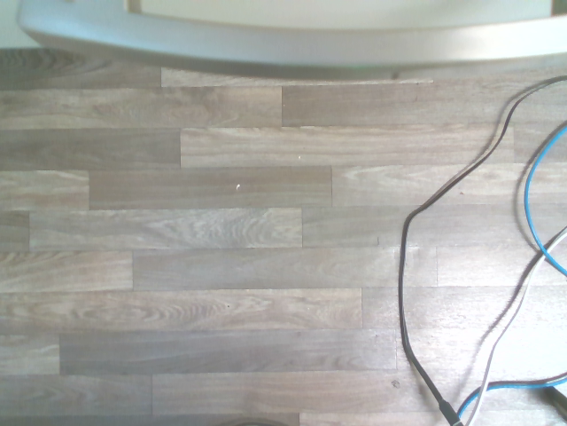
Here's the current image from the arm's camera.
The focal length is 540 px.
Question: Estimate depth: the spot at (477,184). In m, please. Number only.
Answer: 0.879

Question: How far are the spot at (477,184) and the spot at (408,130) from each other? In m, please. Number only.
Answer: 0.140

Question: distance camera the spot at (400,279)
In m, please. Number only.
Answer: 0.878

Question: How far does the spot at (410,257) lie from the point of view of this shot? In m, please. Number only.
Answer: 0.879

